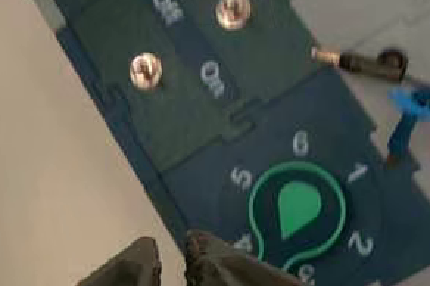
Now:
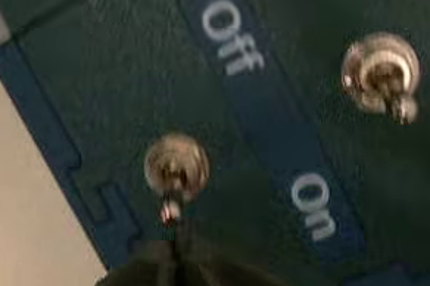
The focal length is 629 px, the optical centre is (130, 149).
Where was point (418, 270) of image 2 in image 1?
[266, 101]
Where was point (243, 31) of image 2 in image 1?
[172, 0]
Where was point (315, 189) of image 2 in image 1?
[212, 69]
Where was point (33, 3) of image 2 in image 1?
[77, 5]
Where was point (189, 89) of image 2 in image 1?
[149, 31]
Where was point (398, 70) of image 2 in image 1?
[240, 5]
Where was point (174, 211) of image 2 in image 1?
[145, 90]
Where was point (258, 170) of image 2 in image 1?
[184, 64]
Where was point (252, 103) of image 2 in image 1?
[179, 33]
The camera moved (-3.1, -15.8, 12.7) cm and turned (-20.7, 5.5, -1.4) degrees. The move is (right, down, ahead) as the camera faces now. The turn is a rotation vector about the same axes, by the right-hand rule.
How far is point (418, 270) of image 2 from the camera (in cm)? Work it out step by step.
Match in image 1: (266, 101)
Lens distortion: small
With the camera's turn undone = (266, 101) rotated by (20.7, -5.5, 1.4) degrees = (218, -139)
Disparity in y = -139 - 270 = -409 px
Pixels from centre = -139 - 149 = -288 px
Depth = (focal length * move down - pixels from centre * move ahead) / disparity = (629 * (-15.8) - (-288) * 12.7) / (-409) = (-9938.2 - (-3657.6)) / (-409) = -6280.6 / (-409) = 15.4 cm
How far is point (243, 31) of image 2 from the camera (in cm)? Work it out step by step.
Match in image 1: (172, 0)
Lens distortion: small
With the camera's turn undone = (172, 0) rotated by (20.7, -5.5, 1.4) degrees = (120, -275)
Disparity in y = -275 - 31 = -306 px
Pixels from centre = -275 - 149 = -424 px
Depth = (focal length * move down - pixels from centre * move ahead) / disparity = (629 * (-15.8) - (-424) * 12.7) / (-306) = (-9938.2 - (-5384.8)) / (-306) = -4553.4 / (-306) = 14.9 cm
